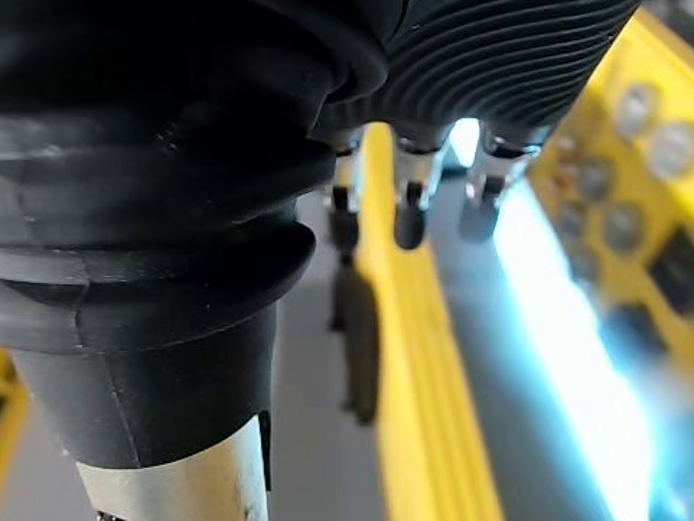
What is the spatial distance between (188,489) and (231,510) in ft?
0.044

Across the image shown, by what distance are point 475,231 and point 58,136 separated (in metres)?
0.149

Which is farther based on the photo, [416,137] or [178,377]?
[416,137]

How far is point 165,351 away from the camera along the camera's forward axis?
64 millimetres

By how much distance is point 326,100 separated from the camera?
3.09 inches

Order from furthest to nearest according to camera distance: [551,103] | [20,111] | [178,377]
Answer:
[551,103]
[178,377]
[20,111]

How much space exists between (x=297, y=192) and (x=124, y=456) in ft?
0.175

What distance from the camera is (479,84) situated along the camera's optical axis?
0.094 m

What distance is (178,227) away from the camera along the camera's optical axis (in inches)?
2.15

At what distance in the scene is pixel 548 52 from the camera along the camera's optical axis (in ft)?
0.283

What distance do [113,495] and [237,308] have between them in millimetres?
46

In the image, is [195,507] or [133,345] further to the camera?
[195,507]

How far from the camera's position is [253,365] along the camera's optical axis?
7.6 cm

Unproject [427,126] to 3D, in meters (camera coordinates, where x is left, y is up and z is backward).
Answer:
(-0.019, 0.032, -0.108)

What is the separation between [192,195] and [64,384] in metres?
0.036

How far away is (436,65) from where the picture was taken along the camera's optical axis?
0.088 metres

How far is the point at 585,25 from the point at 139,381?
95 millimetres

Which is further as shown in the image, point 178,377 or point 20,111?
point 178,377

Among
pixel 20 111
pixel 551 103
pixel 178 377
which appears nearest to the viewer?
pixel 20 111

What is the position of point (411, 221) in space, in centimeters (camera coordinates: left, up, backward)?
(-2.8, 1.6, -19.0)

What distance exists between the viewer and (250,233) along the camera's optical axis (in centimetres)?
6.5

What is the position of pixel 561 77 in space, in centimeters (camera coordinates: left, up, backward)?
(-4.4, 3.7, -9.2)

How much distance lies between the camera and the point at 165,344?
6.0 cm
